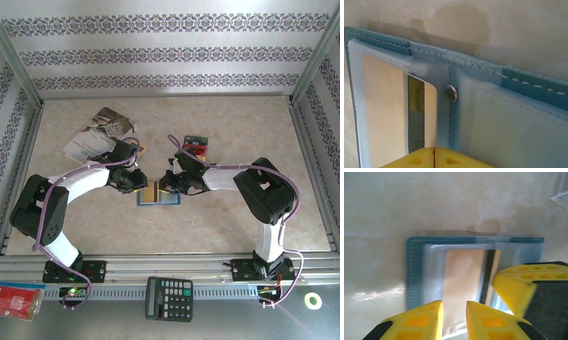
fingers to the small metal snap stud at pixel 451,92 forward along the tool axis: 0.6 centimeters
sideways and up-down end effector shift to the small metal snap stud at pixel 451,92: right 0.7 centimeters, up 2.7 centimeters
